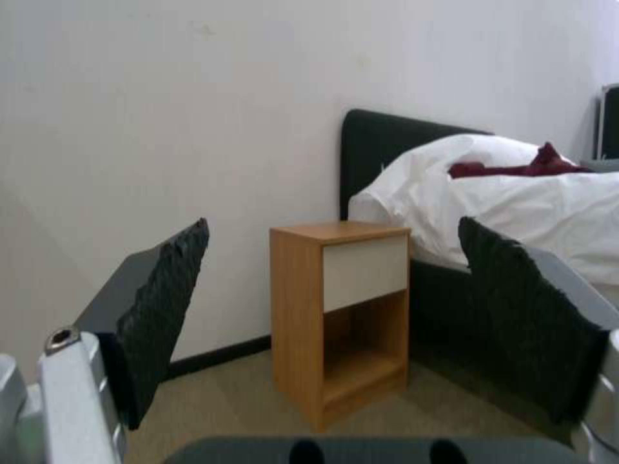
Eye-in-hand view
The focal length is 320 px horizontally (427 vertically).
Prompt: Is the spot at pixel (447, 58) more remote from the camera than the spot at pixel (240, 426)? True or false?
Response: true

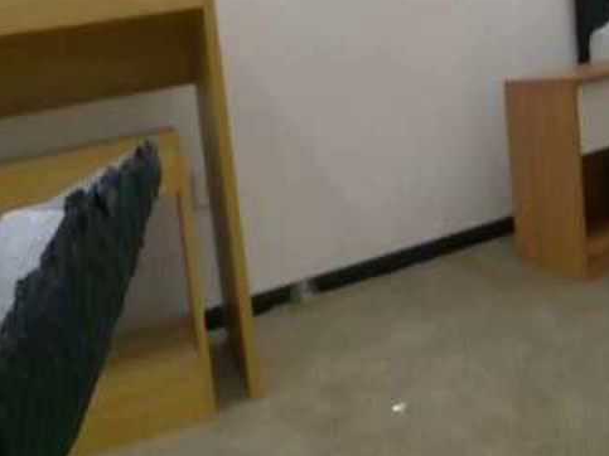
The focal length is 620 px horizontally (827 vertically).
Prompt: Is the spot at pixel (238, 368) more remote from the camera than the spot at pixel (336, 195)? True or false?
Response: false

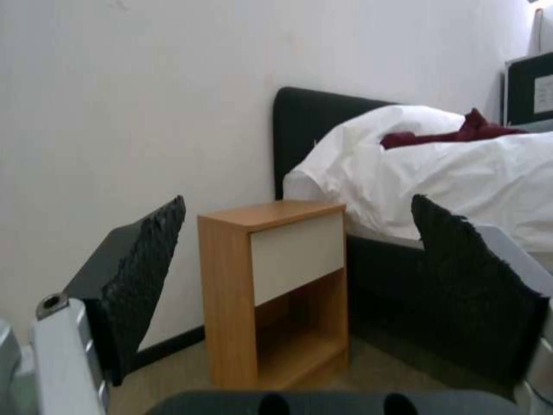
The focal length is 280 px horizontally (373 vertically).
Prompt: Is the spot at pixel (442, 162) more remote from the camera than the spot at pixel (367, 104)? True or false?
Response: false

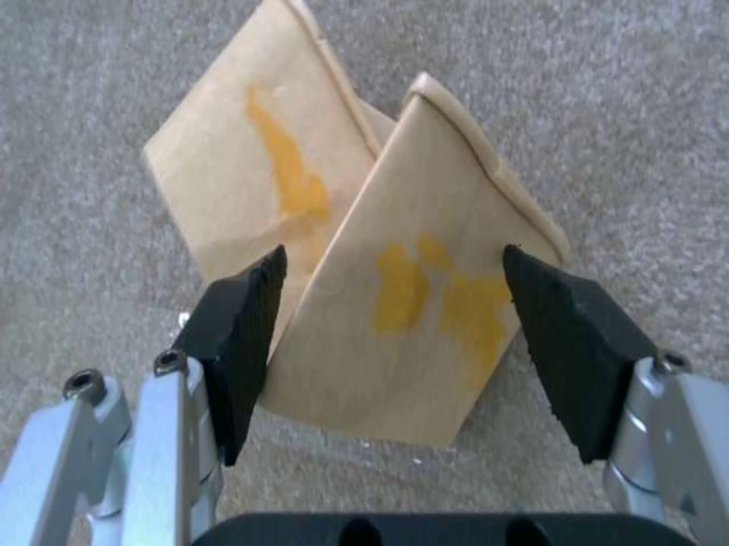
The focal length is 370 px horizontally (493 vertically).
Prompt: Is the spot at pixel (329, 174) more remote from the camera than the spot at pixel (597, 248)? True or false?
Response: false

